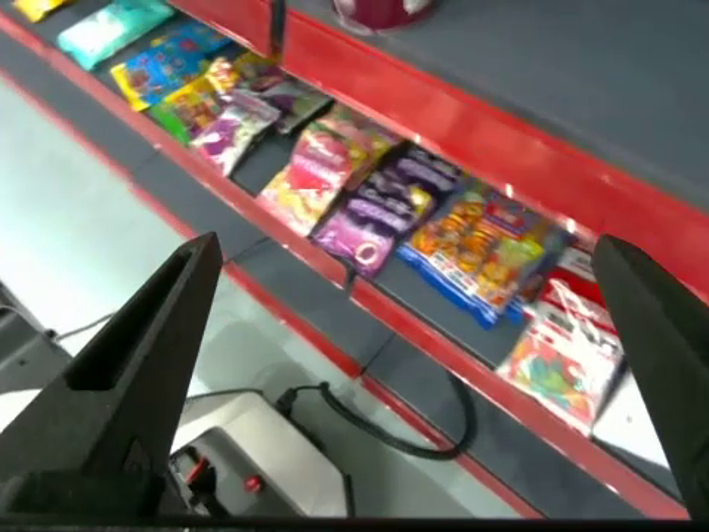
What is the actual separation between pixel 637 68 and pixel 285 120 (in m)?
0.632

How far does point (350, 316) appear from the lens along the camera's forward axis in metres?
1.076

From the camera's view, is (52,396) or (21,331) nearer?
(52,396)

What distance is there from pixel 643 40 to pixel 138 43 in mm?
979

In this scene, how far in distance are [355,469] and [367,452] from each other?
4.0cm

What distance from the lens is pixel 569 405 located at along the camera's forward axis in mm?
566

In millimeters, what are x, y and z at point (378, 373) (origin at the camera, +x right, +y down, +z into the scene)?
(51, 224, 1019)

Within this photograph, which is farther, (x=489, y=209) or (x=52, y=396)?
(x=489, y=209)

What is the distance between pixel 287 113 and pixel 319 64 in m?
0.524

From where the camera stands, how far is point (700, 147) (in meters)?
0.235

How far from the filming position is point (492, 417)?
3.100 feet

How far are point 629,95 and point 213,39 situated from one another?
878 mm

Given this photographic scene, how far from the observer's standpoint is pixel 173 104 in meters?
0.864

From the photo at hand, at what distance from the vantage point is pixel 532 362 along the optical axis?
590 mm

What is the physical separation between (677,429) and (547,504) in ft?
3.046

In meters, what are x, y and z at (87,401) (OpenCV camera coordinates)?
(-0.040, 0.021, 0.075)

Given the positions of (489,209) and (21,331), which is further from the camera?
(489,209)

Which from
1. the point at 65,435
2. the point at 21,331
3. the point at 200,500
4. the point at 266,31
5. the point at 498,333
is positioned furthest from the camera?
the point at 200,500

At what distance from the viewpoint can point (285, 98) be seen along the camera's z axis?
0.850 m

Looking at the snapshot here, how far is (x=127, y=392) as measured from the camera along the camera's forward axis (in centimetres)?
7.7

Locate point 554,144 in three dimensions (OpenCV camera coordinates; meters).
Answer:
(0.104, -0.063, 0.251)

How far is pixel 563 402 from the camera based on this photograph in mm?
569

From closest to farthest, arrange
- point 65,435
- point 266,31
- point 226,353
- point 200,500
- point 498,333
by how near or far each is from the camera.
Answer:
point 65,435 < point 266,31 < point 498,333 < point 200,500 < point 226,353
